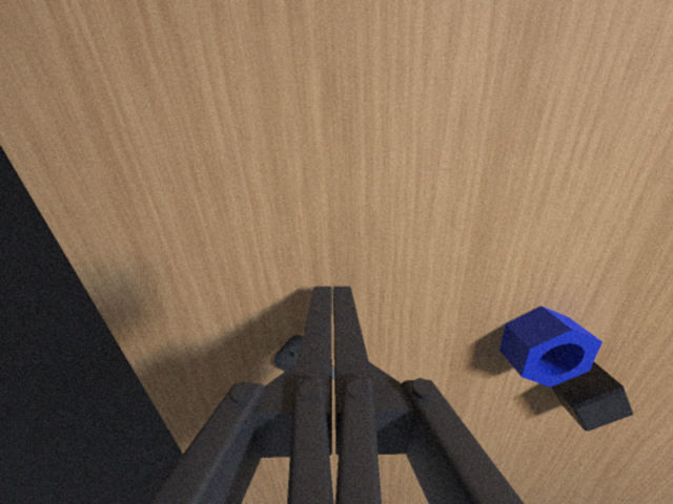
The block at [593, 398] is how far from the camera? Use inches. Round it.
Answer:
5 in or so.
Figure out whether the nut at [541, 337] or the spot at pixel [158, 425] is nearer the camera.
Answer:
The nut at [541, 337], I think.
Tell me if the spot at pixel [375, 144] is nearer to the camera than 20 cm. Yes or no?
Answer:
Yes.
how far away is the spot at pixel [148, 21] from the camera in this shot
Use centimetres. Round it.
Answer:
Roughly 7 cm from the viewpoint.
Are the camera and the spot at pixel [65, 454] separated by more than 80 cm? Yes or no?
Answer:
Yes.
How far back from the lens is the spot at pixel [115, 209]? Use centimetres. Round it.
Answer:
9 cm or so.
